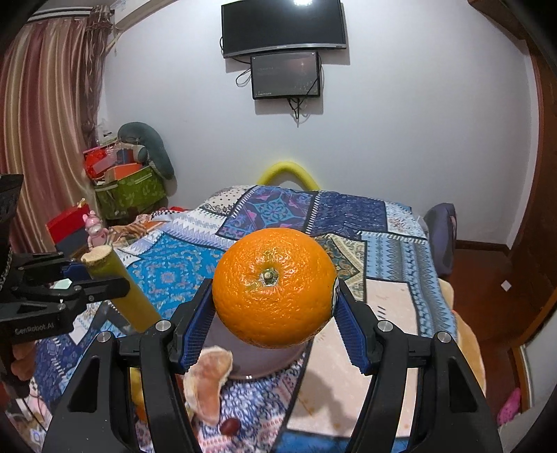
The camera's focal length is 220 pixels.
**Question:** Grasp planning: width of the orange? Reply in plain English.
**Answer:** The width across the orange works out to 5.8cm.

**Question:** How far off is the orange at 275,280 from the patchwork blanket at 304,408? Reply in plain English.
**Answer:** The actual distance between the patchwork blanket at 304,408 and the orange at 275,280 is close to 21.8cm.

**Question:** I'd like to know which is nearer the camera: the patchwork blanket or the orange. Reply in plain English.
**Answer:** For the patchwork blanket versus the orange, closer to the camera is the orange.

